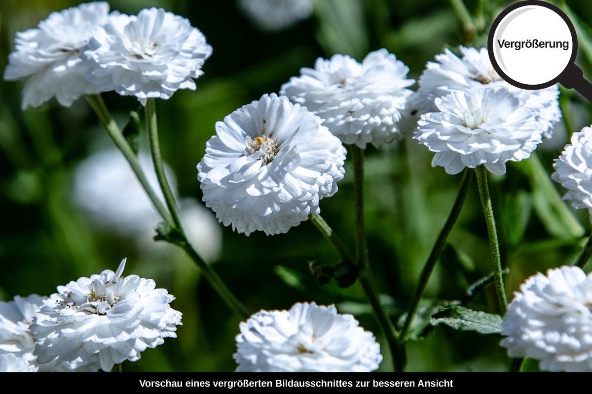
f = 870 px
For this image, determine the depth of the white flower seen at (103, 319). -> 8.9 centimetres, roughly.
Pick the farther one: the green stem seen at (169, 199) or the green leaf seen at (548, 201). -> The green leaf.
How much distance separates the camera from the hairy stem seen at (366, 263)? -> Approximately 10.0 centimetres.
